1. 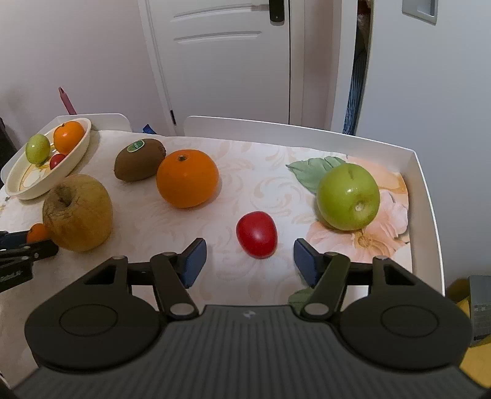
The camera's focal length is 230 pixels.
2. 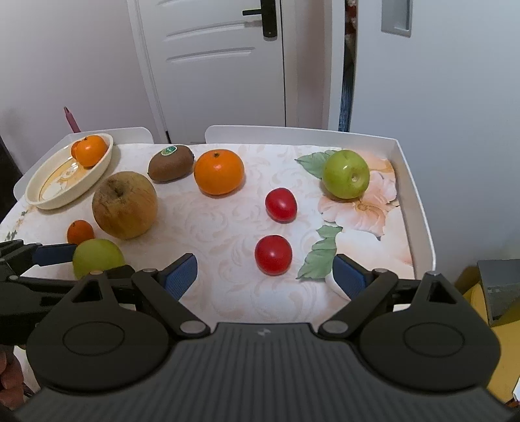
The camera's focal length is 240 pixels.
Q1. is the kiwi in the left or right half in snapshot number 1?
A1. left

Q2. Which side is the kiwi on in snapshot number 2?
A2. left

